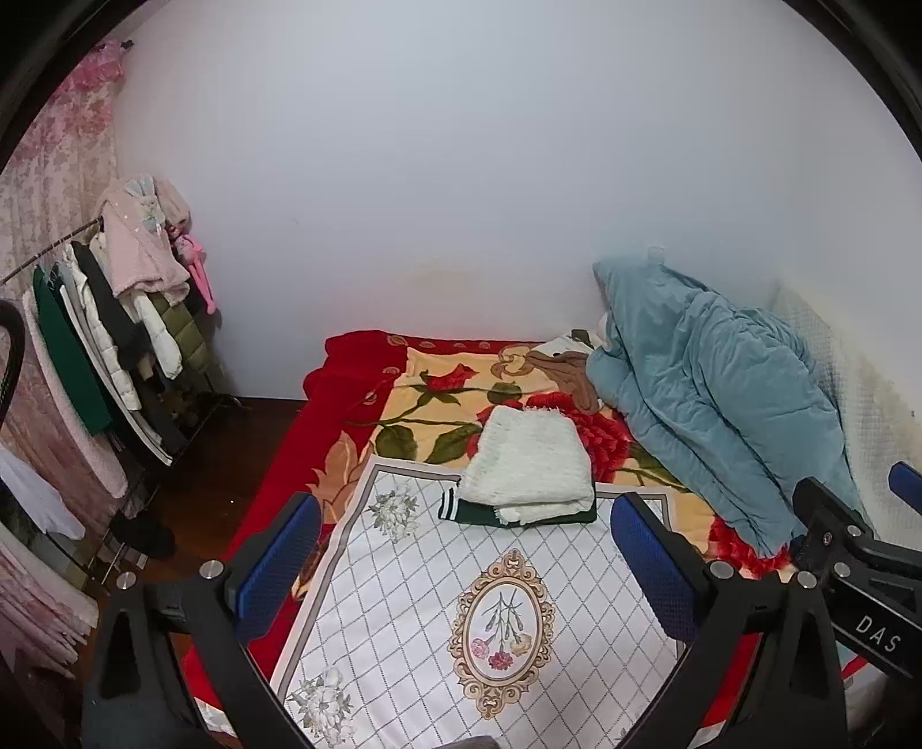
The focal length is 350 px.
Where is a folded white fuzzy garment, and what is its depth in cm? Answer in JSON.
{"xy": [526, 461], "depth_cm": 76.7}
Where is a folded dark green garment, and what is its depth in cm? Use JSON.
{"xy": [475, 513], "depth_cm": 77.5}
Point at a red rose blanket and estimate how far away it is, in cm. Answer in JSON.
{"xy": [358, 391], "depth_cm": 116.9}
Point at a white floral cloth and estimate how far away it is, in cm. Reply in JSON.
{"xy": [461, 588], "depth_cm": 66.0}
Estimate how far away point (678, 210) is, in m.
1.005
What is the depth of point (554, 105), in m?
0.853
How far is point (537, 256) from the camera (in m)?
1.200
